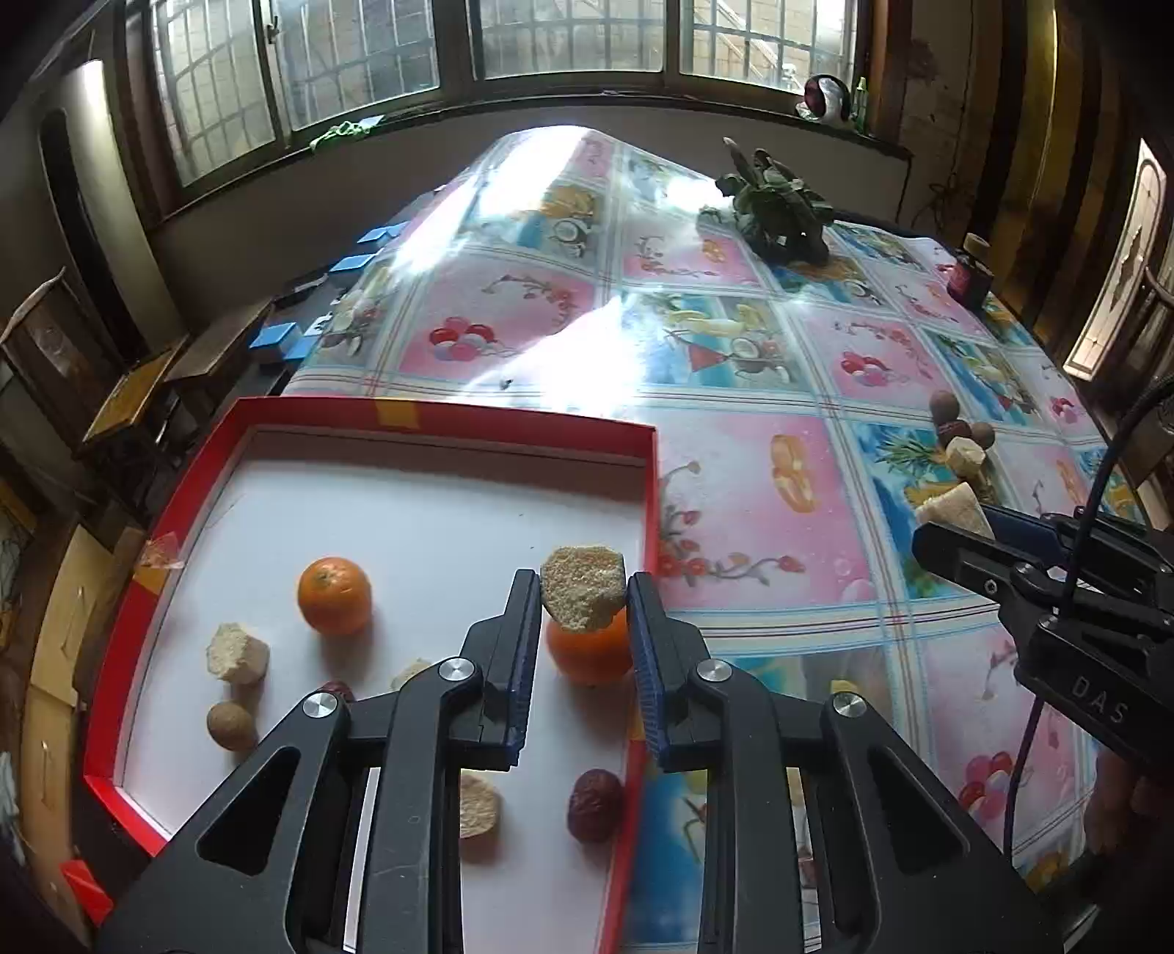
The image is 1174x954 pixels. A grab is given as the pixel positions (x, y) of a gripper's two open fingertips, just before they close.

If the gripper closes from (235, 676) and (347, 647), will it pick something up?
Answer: No

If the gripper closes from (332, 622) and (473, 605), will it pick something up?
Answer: No

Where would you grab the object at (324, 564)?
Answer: [[309, 655], [385, 560]]

